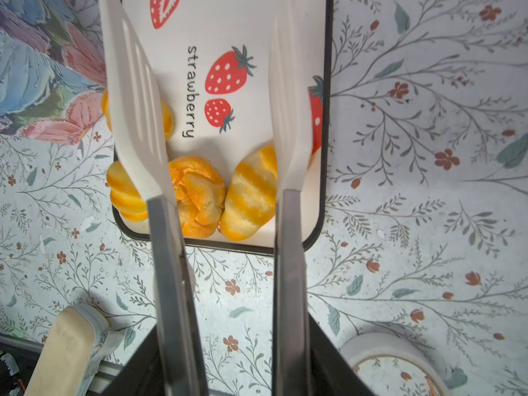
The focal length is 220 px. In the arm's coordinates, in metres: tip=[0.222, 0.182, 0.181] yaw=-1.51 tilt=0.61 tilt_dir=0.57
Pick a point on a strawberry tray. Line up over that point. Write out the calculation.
Strawberry tray: pixel (205, 40)
Where the gripper would land: (282, 248)
Gap right in the image ≈ -0.088 m
Gap up in the image ≈ 0.238 m
Image right, in the arm's axes = (cos(yaw), sin(yaw)) = (cos(-1.51), sin(-1.51)) = (0.061, -0.998)
Image up, in the arm's axes = (-sin(yaw), cos(yaw)) = (0.998, 0.061)
Move = gap right · image right + gap up · image up = -0.088 · (0.061, -0.998) + 0.238 · (0.998, 0.061) = (0.232, 0.102) m
Goal = tip + move = (0.222, 0.182) + (0.232, 0.102) = (0.454, 0.284) m
Length of the move = √(0.232² + 0.102²) = 0.253 m
Lined up already (within 0.02 m)? 0.253 ≥ 0.02, so no
